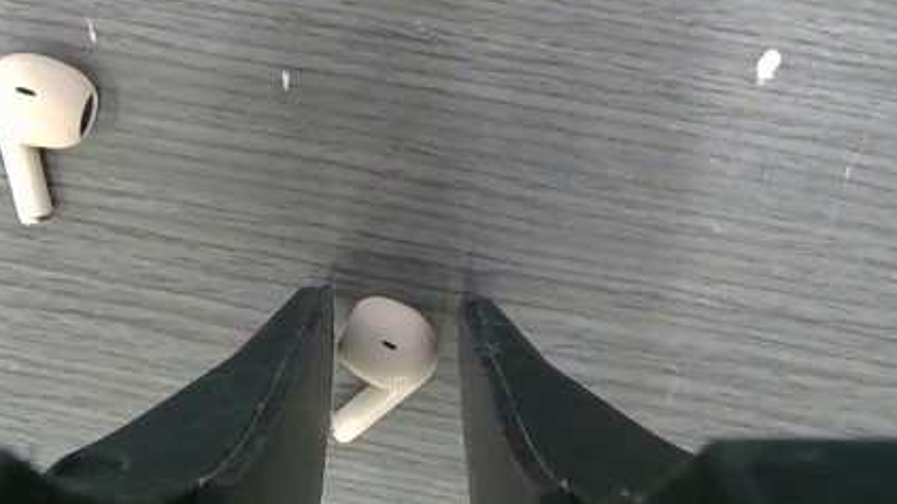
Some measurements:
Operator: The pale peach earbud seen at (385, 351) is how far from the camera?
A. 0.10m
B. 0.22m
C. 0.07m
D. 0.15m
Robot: D. 0.15m
